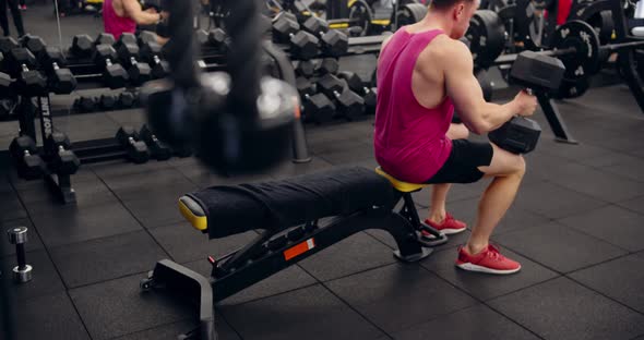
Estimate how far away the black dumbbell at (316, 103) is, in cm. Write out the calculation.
Edge pixels: (306, 79), (306, 122)
True size ≈ 28.0 cm
Size in pixels = 122 − 79 = 43 px
Focal length ≈ 640 px
Depth = focal length × true size ÷ size in pixels = 640 × 28.0 ÷ 43 = 416.7 cm
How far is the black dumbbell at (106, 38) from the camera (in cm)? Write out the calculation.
Edge pixels: (94, 40), (115, 40)
True size ≈ 11.7 cm
Size in pixels = 115 − 94 = 21 px
Depth = focal length × true size ÷ size in pixels = 640 × 11.7 ÷ 21 = 356.6 cm
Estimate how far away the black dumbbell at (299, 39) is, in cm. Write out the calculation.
Edge pixels: (272, 19), (318, 55)
True size ≈ 36.1 cm
Size in pixels = √((318 − 272)² + (55 − 19)²) = 58 px
Depth = focal length × true size ÷ size in pixels = 640 × 36.1 ÷ 58 = 398.3 cm
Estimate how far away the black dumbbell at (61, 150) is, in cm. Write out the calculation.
Edge pixels: (52, 132), (73, 174)
True size ≈ 23.0 cm
Size in pixels = √((73 − 52)² + (174 − 132)²) = 47 px
Depth = focal length × true size ÷ size in pixels = 640 × 23.0 ÷ 47 = 313.2 cm
